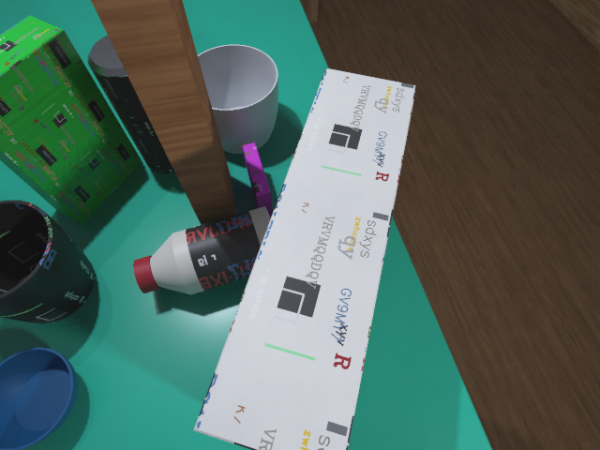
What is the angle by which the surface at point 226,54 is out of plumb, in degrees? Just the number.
1
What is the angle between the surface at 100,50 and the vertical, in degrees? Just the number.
90
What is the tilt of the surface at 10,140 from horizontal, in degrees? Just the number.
90
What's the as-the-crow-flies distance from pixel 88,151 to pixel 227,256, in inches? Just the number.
6.6
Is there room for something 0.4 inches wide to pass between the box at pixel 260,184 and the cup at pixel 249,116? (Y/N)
Y.
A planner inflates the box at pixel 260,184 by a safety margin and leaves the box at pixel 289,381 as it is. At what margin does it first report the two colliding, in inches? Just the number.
1.4
